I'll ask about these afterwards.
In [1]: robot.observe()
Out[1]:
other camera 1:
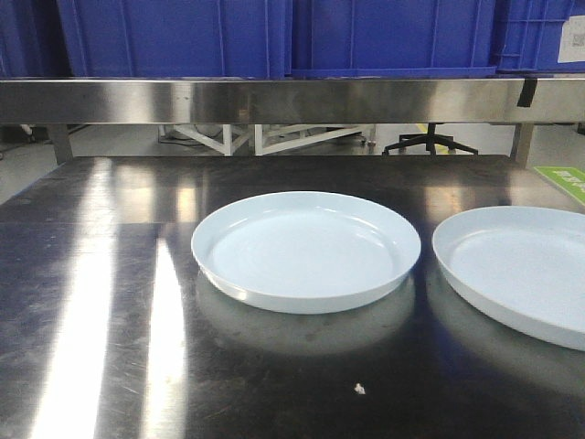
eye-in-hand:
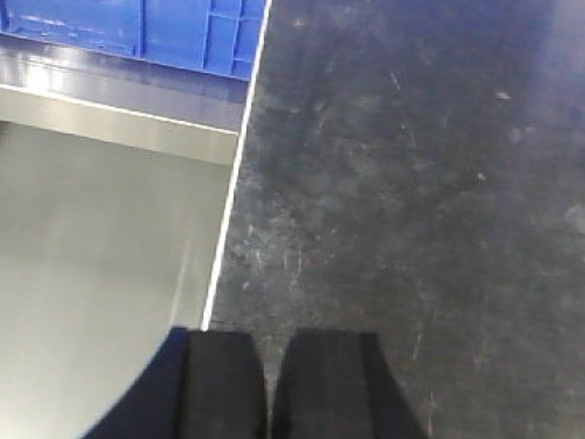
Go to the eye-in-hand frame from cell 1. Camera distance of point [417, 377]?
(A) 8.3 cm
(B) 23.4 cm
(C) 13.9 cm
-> (B)
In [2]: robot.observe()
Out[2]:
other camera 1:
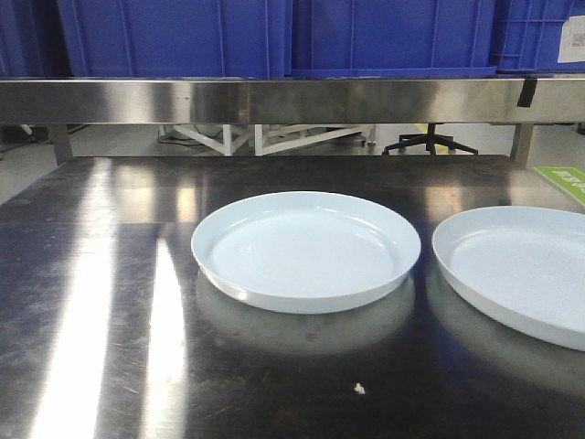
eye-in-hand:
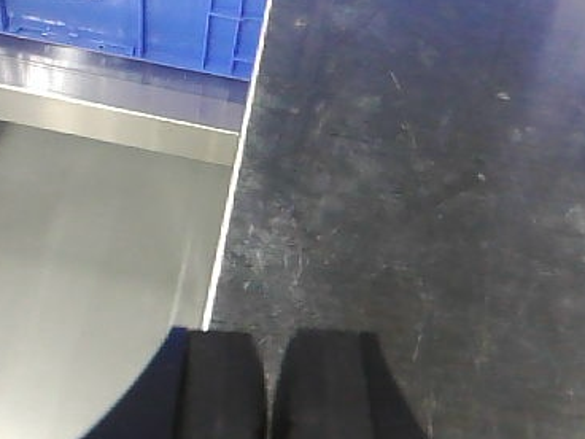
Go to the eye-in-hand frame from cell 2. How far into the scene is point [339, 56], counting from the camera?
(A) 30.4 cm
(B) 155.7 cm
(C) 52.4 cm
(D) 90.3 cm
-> (A)
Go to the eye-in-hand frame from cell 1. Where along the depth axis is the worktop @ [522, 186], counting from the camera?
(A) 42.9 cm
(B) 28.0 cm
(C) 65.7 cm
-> (B)
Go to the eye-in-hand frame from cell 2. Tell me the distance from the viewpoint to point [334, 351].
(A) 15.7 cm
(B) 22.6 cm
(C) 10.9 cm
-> (C)
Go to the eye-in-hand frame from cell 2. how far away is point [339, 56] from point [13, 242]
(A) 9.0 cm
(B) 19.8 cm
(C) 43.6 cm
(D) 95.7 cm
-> (D)
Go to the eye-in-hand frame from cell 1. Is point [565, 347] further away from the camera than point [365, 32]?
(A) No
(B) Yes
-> (A)
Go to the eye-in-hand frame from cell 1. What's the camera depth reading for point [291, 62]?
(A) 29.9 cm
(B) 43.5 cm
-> (A)
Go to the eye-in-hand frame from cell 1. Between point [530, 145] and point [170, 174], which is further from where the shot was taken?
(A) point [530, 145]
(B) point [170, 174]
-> (B)
